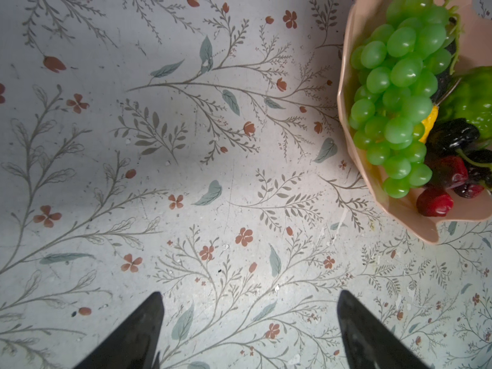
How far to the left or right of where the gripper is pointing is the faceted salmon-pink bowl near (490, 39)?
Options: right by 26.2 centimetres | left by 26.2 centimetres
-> right by 26.2 centimetres
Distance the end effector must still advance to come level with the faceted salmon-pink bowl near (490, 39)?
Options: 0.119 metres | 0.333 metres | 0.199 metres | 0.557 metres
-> 0.199 metres
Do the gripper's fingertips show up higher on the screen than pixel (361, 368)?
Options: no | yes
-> yes
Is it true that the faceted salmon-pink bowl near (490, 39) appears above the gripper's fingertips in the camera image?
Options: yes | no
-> yes
